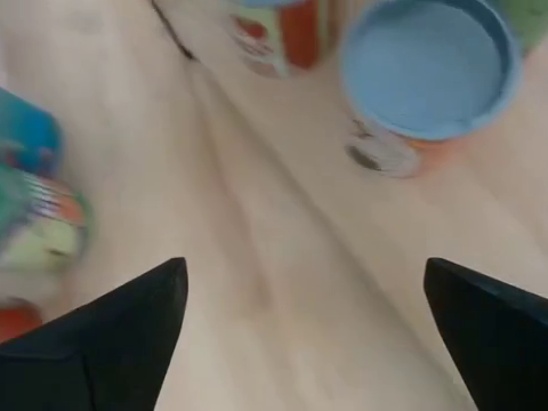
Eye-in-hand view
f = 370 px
From the lens, the point at [400, 172] is about 185 mm away.
From the lens, the point at [251, 172] is about 247 mm away.
From the lens, the point at [393, 110] is about 141 mm away.
From the lens, the point at [419, 199] is about 188 mm away.
From the lens, the point at [55, 231] is about 225 mm away.
